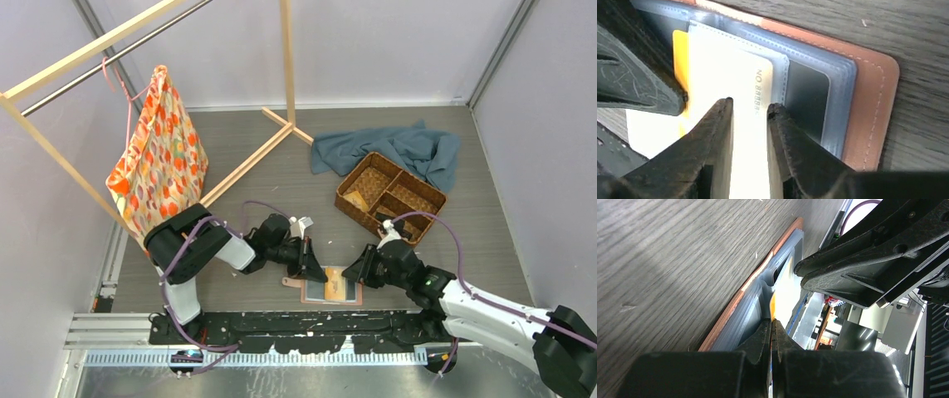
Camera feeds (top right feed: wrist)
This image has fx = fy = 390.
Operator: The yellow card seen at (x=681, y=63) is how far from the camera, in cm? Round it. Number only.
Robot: 18
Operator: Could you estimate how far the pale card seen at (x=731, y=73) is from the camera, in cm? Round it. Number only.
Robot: 16
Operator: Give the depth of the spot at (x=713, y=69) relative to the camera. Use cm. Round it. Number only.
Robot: 17
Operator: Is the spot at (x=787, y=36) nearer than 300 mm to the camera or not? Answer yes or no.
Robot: Yes
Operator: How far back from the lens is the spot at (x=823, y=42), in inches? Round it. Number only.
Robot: 5
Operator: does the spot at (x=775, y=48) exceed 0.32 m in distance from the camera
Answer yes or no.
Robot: No
